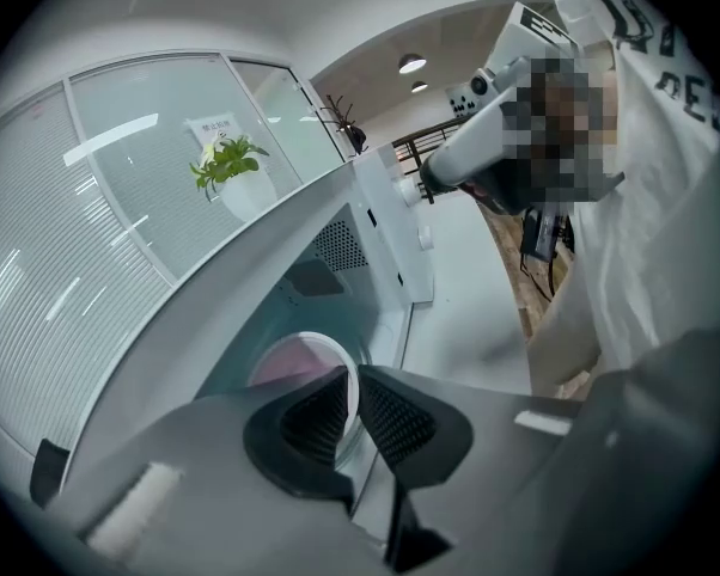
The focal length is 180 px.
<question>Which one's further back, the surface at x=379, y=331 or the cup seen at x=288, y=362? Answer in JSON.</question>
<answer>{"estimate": "surface at x=379, y=331"}</answer>
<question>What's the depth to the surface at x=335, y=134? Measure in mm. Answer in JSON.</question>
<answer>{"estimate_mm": 1638}</answer>
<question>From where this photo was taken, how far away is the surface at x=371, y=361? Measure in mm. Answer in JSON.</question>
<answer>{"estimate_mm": 226}</answer>
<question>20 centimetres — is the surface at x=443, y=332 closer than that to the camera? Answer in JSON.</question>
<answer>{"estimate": false}</answer>
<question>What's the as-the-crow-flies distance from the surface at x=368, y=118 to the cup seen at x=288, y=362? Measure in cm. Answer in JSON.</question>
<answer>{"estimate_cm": 332.0}</answer>
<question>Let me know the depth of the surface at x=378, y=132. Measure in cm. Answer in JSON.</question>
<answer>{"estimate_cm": 225.8}</answer>
